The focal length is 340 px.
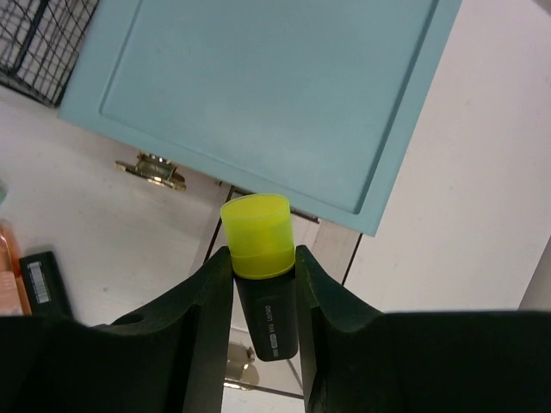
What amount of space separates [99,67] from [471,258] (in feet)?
1.31

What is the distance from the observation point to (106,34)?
143 mm

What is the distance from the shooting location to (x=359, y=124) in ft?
0.59

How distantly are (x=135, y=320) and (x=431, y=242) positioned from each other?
35.9 centimetres

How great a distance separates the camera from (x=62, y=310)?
27.3cm

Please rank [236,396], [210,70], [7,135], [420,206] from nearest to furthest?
[210,70], [7,135], [236,396], [420,206]

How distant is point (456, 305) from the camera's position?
1.266 ft

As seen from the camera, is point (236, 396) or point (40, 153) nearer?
point (40, 153)

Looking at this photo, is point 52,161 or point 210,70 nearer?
point 210,70

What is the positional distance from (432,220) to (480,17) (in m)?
0.22

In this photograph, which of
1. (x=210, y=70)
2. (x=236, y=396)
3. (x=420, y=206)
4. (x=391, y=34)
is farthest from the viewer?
(x=420, y=206)

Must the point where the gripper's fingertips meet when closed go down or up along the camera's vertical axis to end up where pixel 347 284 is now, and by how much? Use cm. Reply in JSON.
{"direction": "down", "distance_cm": 5.8}

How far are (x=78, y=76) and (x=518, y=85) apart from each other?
43.6 cm

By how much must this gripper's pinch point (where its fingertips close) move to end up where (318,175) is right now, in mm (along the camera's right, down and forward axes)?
(27, -37, 27)

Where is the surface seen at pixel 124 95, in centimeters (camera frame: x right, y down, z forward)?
(-6.7, -5.0, 14.8)

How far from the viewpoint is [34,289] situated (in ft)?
0.87

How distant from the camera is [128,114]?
149 mm

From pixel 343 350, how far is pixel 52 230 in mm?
300

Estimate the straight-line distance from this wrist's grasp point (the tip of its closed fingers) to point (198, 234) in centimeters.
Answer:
17.1

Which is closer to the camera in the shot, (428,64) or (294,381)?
(428,64)

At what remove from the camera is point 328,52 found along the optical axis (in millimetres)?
171

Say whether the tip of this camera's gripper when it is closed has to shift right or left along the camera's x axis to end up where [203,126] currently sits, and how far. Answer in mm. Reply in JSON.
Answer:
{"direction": "left", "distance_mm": 29}

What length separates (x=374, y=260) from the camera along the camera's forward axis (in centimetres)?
35.4

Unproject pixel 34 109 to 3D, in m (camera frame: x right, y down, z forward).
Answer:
(-0.191, -0.078, 0.265)

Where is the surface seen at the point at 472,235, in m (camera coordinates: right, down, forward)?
(0.221, 0.030, 0.383)

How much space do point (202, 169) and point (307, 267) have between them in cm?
7.5

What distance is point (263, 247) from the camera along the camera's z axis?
122 mm
